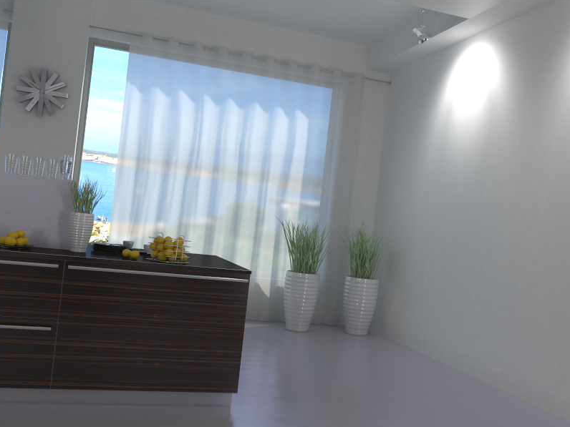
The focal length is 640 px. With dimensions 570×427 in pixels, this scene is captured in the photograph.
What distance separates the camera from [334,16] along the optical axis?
6.96 metres

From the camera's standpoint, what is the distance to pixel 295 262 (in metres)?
7.06

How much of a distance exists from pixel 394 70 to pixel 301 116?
4.30 feet

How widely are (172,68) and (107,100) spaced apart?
82 centimetres

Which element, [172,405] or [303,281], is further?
[303,281]

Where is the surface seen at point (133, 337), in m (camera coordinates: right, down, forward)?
(-0.89, 0.73, 3.77)

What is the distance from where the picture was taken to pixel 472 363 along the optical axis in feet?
18.3

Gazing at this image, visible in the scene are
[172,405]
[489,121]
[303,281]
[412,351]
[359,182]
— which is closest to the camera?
[172,405]

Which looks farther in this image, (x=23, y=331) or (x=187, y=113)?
(x=187, y=113)

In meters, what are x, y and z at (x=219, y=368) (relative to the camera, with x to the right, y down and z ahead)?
(-0.40, 0.95, 3.91)

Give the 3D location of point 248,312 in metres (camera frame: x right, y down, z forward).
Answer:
(-0.43, 1.17, 7.46)

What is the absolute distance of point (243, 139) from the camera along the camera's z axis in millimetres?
7426

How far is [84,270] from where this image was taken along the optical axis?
364 cm

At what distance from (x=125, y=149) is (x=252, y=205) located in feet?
5.10

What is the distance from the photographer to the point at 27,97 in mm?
6649

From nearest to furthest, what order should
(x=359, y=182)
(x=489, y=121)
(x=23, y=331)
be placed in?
(x=23, y=331) < (x=489, y=121) < (x=359, y=182)

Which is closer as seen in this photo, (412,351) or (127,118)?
(412,351)

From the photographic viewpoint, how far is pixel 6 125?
6.65m

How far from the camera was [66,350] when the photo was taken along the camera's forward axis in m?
3.66

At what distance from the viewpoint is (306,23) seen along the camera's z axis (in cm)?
731

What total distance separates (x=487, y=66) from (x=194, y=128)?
10.6ft

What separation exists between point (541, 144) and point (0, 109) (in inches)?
215

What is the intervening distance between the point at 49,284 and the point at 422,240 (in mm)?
4152
